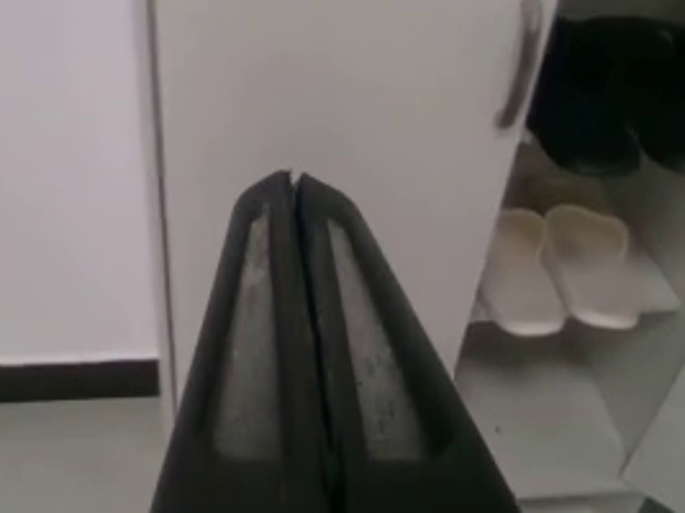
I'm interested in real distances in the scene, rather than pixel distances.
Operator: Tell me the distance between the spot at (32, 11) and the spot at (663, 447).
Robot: roughly 72.2 cm
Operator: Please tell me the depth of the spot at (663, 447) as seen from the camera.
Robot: roughly 86.6 cm
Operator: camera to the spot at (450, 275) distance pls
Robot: roughly 65.0 cm
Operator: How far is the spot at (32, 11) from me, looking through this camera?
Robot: roughly 71.5 cm
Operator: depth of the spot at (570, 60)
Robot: roughly 70.9 cm
